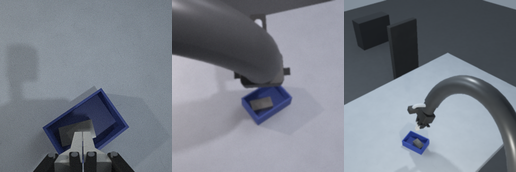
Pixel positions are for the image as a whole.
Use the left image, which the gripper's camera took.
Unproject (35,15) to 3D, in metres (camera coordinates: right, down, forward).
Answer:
(-0.106, -0.149, 0.292)

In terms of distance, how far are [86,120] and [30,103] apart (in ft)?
0.353

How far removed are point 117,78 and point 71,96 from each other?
99 millimetres

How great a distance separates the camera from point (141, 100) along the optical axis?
275mm

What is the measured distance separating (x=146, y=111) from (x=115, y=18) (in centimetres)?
21.2

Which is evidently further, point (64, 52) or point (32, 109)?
point (64, 52)

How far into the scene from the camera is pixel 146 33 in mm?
311

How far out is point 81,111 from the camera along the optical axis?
0.255m

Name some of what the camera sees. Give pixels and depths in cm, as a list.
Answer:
- tray (100, 116): 25.6 cm
- block (71, 129): 22.7 cm

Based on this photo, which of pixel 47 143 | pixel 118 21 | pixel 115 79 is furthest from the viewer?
pixel 118 21

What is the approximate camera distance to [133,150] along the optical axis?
0.252 meters

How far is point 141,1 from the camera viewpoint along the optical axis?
0.330 meters

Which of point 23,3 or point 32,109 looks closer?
point 32,109

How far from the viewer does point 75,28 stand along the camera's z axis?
29.5cm

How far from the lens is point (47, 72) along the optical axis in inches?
10.51

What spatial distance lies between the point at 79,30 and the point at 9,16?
0.148 meters

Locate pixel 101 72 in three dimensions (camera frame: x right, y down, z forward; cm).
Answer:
(3.1, -2.6, 27.9)

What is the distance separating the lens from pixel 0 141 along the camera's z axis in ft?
0.759
